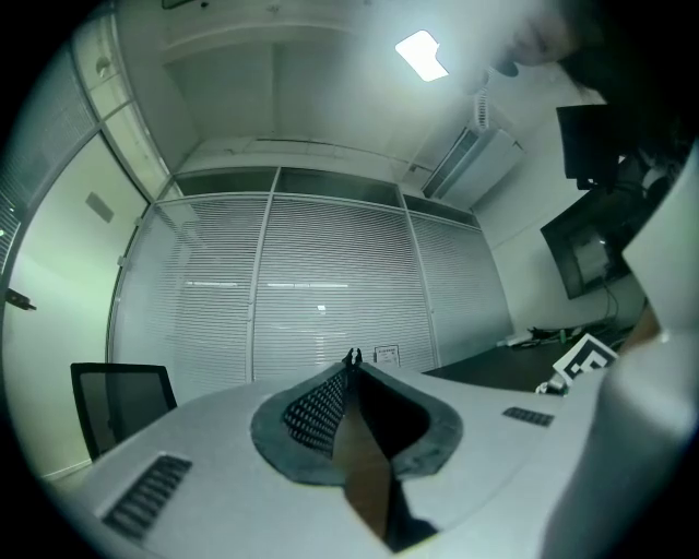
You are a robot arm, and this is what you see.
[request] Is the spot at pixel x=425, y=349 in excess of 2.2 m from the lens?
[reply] no
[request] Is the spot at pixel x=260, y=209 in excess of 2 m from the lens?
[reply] no
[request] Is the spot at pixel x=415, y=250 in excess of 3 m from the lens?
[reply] no
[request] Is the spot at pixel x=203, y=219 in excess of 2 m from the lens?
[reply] no
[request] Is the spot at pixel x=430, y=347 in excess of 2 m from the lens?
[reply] no
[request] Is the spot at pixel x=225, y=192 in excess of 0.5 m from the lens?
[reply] yes
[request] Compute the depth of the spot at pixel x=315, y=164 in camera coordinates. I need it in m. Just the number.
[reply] 1.556
